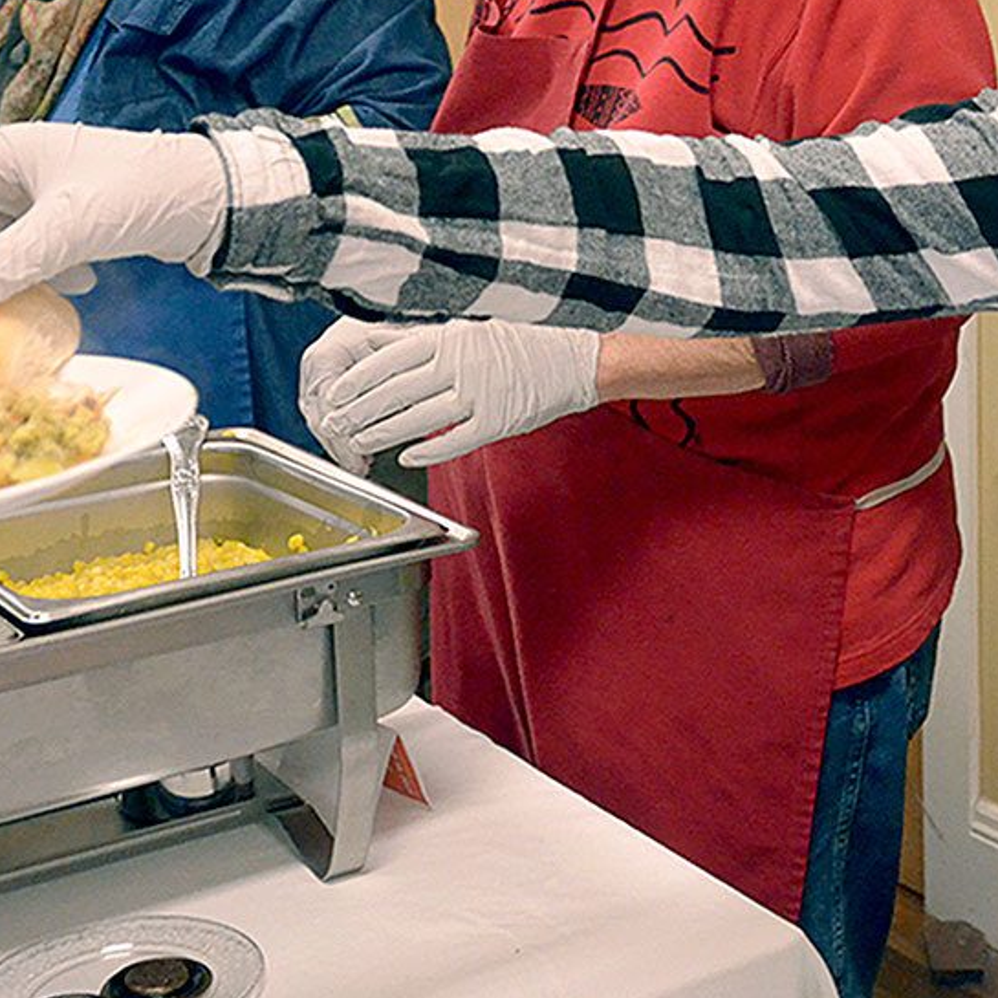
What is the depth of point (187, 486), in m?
1.425
